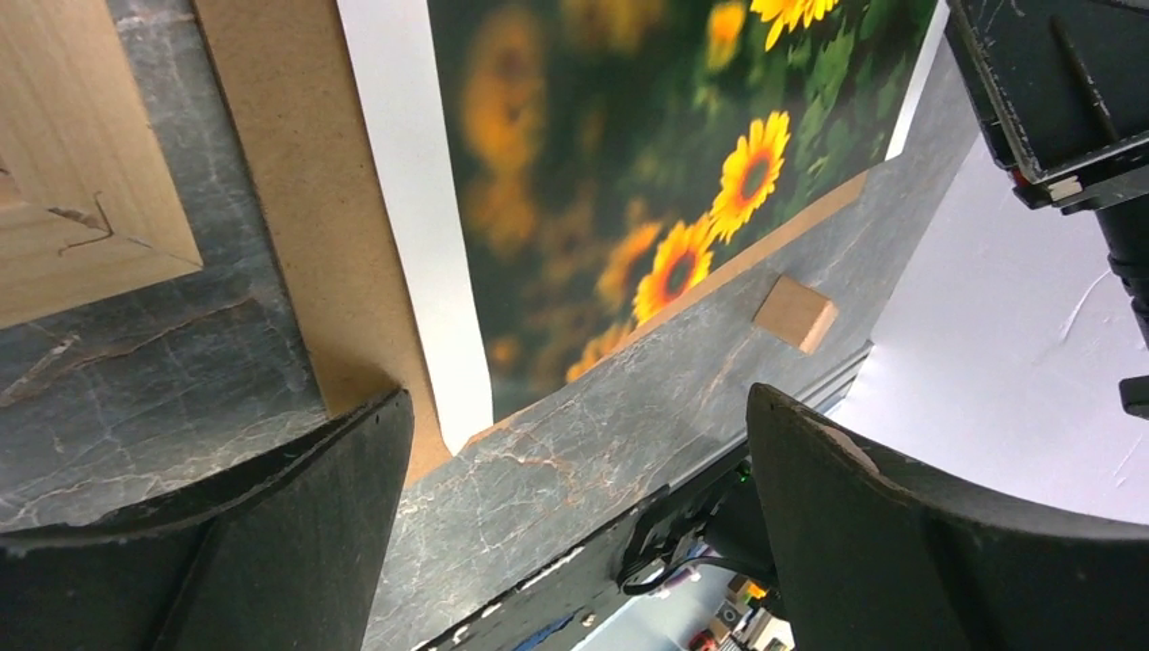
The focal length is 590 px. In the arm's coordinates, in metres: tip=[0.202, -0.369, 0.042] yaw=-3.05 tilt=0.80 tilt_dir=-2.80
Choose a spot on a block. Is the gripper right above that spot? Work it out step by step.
Block: pixel (796, 318)
Where the gripper would land: (495, 341)
Offset right in the image ≈ 0.175 m
Offset up in the image ≈ -0.084 m, after correcting for the viewing angle (in raw pixels, the point is above the landing spot)
Image right, in the arm's axes = (cos(yaw), sin(yaw)) = (cos(-3.05), sin(-3.05)) = (-0.996, -0.091)
Image up, in the arm's axes = (-sin(yaw), cos(yaw)) = (0.091, -0.996)
Move = offset right · image right + offset up · image up = 0.175 · (-0.996, -0.091) + (-0.084) · (0.091, -0.996) = (-0.182, 0.068) m
Target = tip + move = (0.202, -0.369) + (-0.182, 0.068) = (0.020, -0.301) m
Length of the move = √((-0.182)² + 0.068²) = 0.194 m
Lined up (within 0.02 m)? 0.194 ≥ 0.02, so no
